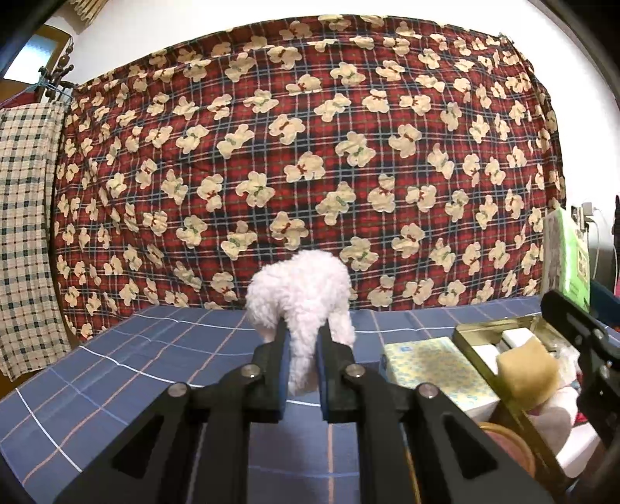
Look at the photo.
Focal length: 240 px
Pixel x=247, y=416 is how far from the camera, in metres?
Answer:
Depth: 0.062 m.
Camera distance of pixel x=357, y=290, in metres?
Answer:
Maybe 0.483 m.
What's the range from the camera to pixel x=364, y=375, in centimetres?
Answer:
Somewhere near 7.5 cm.
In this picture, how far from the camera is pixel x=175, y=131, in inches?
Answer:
About 16.6 in from the camera.
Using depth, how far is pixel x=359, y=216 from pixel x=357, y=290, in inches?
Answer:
approx 6.0 in
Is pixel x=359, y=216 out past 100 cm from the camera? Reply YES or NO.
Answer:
NO.
